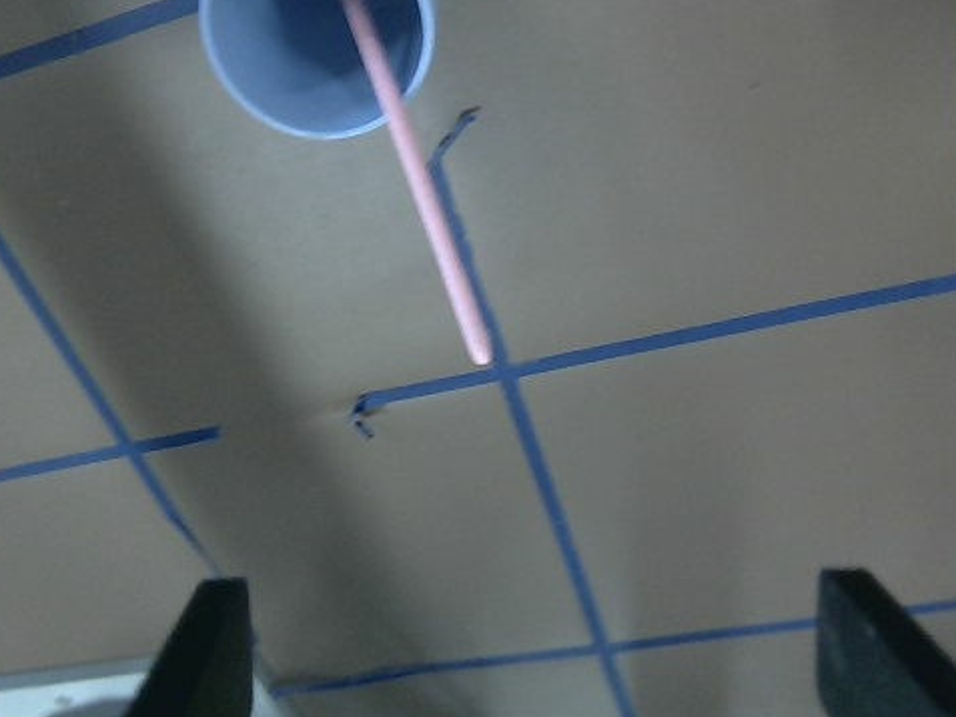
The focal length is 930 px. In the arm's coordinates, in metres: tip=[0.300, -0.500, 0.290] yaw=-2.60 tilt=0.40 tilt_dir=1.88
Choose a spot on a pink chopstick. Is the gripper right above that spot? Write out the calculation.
Pink chopstick: at (385, 87)
Going straight down, the gripper lands at: (546, 69)
Error right in the image ~ -0.055 m
Error up in the image ~ 0.023 m
Image right, in the arm's axes = (cos(yaw), sin(yaw)) = (cos(-2.60), sin(-2.60)) = (-0.857, -0.516)
Image up, in the arm's axes = (-sin(yaw), cos(yaw)) = (0.516, -0.857)
Move = error right * image right + error up * image up = -0.055 * (-0.857, -0.516) + 0.023 * (0.516, -0.857) = (0.059, 0.009) m
Target = tip + move = (0.300, -0.500) + (0.059, 0.009) = (0.359, -0.491) m
Length of the move = sqrt(0.059**2 + 0.009**2) = 0.060 m
Lined up (within 0.02 m)? 0.060 >= 0.02, so no
